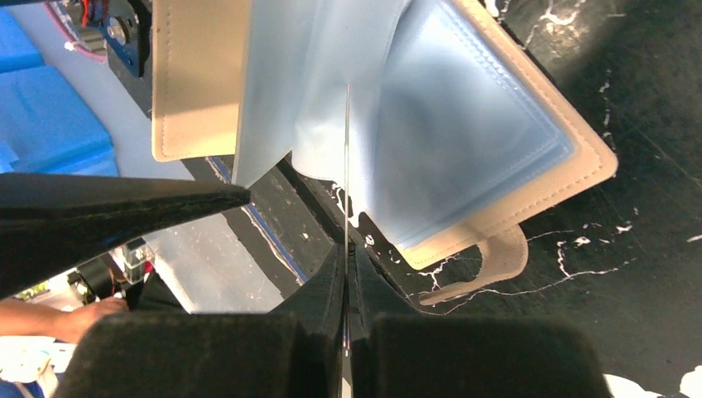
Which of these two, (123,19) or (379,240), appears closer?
(379,240)

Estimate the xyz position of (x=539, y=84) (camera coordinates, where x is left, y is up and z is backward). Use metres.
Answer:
(-0.056, 0.036, -0.107)

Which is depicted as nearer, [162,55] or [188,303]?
[162,55]

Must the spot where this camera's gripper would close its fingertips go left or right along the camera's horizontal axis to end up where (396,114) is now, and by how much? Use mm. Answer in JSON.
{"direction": "right", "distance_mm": 19}

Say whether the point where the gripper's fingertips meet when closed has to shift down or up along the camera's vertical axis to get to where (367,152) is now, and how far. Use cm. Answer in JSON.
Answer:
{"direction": "up", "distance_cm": 4.1}

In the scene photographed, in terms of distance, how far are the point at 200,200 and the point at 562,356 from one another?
3.59 inches

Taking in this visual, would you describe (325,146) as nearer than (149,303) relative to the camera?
Yes

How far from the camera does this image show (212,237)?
37.8 cm

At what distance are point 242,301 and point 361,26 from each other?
363 mm

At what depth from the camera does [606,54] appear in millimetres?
96

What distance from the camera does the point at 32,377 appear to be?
670mm

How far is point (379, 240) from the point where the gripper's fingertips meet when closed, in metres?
0.053

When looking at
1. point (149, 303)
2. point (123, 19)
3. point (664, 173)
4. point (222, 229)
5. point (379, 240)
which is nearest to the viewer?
point (664, 173)

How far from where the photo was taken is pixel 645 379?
134mm

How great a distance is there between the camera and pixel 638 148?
0.333ft

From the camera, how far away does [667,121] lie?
9.5 centimetres

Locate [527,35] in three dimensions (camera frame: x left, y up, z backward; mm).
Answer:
(-52, 50, -106)

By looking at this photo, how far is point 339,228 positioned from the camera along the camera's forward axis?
22.7cm

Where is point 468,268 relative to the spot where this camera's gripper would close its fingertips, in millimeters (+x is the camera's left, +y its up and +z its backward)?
(-56, -11, -16)

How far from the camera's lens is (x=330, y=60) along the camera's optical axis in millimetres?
132

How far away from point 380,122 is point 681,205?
0.098 m

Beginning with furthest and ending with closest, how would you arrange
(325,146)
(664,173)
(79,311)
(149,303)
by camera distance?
1. (149,303)
2. (79,311)
3. (325,146)
4. (664,173)

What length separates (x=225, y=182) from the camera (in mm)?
284

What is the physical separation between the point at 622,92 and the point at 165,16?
0.134 m

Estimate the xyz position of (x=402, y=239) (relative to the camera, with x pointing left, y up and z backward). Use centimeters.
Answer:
(-2.5, -1.8, -17.4)

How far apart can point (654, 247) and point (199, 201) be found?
138mm

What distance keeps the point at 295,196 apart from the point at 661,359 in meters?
0.197
